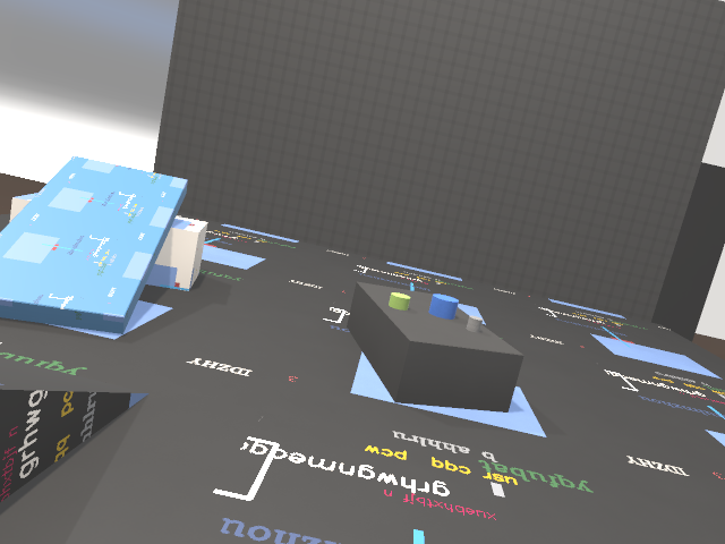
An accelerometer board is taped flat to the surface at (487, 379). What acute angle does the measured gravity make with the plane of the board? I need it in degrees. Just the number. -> 0
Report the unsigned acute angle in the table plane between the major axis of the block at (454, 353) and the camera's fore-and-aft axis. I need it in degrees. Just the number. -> 16
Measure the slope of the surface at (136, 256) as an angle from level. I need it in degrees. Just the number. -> 22
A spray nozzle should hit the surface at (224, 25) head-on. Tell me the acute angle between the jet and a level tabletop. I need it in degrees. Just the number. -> 0
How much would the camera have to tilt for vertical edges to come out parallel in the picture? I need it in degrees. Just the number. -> 10
